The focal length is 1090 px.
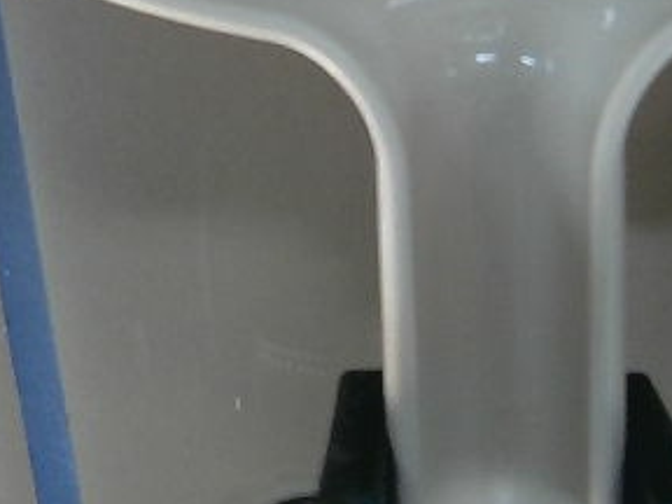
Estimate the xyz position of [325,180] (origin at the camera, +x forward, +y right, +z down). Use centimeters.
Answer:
(20.6, -0.2, -1.3)

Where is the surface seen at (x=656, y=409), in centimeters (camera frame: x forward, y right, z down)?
(14.5, 4.3, 2.1)

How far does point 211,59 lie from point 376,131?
0.061 m

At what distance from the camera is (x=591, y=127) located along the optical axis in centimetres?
14.7

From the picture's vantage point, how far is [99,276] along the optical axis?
21.9 centimetres

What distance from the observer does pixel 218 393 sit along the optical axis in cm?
22.5

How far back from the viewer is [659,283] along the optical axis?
0.669 feet

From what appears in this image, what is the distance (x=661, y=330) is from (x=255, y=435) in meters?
0.084

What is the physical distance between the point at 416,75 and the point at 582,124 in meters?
0.024

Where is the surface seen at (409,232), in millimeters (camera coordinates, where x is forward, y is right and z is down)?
(153, 10, -3)

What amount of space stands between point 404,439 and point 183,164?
0.266ft

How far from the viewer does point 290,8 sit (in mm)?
152

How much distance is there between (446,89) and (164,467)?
0.116 m

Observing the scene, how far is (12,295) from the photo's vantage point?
0.733ft

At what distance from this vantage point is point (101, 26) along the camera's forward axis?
202 millimetres

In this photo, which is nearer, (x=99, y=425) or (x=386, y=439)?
(x=386, y=439)

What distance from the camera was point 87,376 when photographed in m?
0.228

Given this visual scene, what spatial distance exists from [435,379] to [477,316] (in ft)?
0.035

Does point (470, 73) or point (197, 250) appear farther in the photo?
point (197, 250)

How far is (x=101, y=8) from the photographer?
0.201 m
